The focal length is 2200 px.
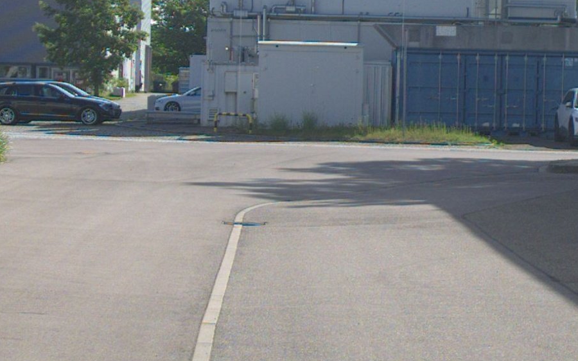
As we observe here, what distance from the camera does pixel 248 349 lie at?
501 inches

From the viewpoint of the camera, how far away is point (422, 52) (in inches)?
2574

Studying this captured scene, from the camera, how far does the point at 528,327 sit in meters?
13.7

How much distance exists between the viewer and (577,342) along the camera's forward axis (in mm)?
12860

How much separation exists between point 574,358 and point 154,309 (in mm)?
3590

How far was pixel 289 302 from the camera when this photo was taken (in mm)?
15598

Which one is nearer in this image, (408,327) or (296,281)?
(408,327)

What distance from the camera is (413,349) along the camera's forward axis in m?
12.7

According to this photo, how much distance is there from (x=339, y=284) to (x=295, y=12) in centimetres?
5487

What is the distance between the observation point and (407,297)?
52.1ft

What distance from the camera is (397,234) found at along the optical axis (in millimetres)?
22749

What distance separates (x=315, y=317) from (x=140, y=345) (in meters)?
1.98

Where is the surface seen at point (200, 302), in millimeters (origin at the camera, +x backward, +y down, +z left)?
(-15458, 847, 622)

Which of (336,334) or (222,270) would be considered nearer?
(336,334)

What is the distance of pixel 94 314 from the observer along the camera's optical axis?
1426 cm

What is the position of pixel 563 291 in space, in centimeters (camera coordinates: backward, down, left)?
(-1611, 81, -200)

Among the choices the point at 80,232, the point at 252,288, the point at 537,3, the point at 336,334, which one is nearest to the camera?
the point at 336,334

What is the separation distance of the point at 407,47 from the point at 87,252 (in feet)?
171

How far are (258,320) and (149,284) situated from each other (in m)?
2.37

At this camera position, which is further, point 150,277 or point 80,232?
point 80,232

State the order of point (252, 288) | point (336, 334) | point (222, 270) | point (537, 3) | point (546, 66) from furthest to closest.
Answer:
point (537, 3)
point (546, 66)
point (222, 270)
point (252, 288)
point (336, 334)

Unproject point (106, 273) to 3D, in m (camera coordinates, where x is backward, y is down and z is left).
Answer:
(-17.54, 0.74, 1.45)

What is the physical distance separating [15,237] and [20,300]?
593 cm
